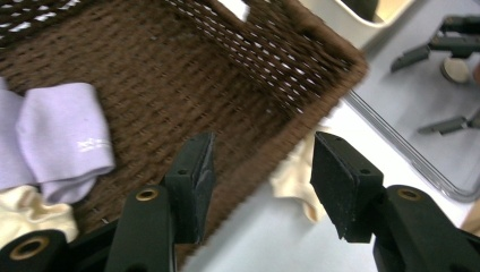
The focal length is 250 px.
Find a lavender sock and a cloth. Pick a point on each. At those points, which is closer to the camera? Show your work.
Lavender sock: pixel (62, 128), depth ≈ 20.0 cm
Cloth: pixel (27, 215), depth ≈ 17.1 cm
Comparison: 17.1 < 20.0
Closer: cloth
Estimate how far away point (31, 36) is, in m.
0.239
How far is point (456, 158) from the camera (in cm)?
27.7
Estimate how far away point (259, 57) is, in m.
0.215
